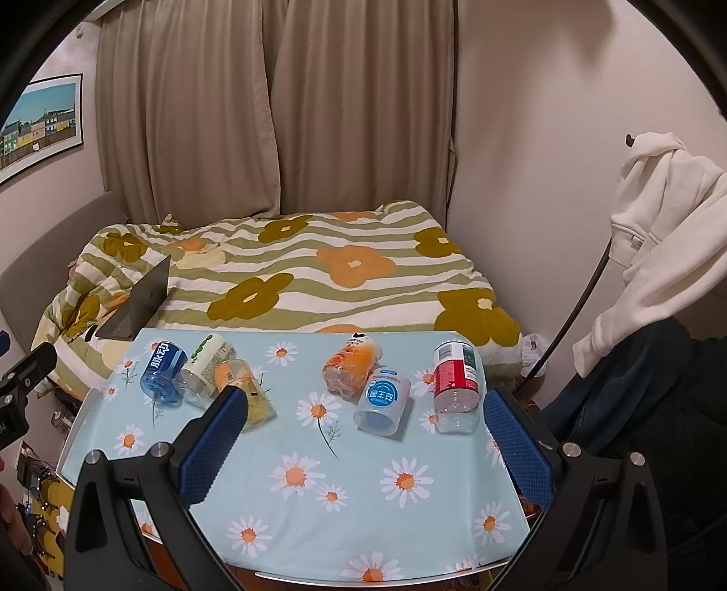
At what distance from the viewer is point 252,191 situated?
1381mm

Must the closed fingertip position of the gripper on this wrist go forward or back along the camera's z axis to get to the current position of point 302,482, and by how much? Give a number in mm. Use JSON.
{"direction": "forward", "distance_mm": 161}

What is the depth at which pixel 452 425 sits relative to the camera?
13.55 inches

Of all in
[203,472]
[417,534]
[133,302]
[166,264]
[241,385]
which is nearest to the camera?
[203,472]

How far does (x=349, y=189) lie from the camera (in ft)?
5.04

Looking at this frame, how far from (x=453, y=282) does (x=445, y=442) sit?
2.029ft

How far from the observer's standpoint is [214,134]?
1.16 meters

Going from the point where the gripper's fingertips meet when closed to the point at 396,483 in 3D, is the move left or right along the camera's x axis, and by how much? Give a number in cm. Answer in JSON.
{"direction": "right", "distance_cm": 3.8}

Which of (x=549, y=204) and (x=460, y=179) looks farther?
(x=460, y=179)

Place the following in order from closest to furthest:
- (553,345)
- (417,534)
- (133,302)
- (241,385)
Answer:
(417,534) < (241,385) < (553,345) < (133,302)

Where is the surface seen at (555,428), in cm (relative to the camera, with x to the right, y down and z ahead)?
(31.0, 19.4, 34.5)

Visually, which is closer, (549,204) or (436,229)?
(549,204)

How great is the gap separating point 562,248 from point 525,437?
0.86 m

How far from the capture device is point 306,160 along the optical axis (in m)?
1.40

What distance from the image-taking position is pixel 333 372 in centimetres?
37.1

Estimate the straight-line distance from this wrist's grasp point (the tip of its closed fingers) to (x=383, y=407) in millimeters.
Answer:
205

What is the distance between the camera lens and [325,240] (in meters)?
1.14

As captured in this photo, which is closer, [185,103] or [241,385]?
[241,385]

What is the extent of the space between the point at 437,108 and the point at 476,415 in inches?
61.73

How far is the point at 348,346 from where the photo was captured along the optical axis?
405 mm

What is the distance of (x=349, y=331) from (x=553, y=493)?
0.63 metres

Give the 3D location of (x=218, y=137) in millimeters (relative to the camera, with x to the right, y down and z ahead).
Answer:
(-814, -956, 1176)

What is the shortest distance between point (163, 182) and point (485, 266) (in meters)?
1.93

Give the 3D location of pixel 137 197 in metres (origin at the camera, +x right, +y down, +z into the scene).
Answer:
(-1.458, -0.721, 1.232)

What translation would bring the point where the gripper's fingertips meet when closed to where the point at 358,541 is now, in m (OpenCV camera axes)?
(-0.008, 0.222, 0.103)

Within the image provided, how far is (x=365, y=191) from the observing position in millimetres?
1569

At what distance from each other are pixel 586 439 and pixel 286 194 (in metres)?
1.64
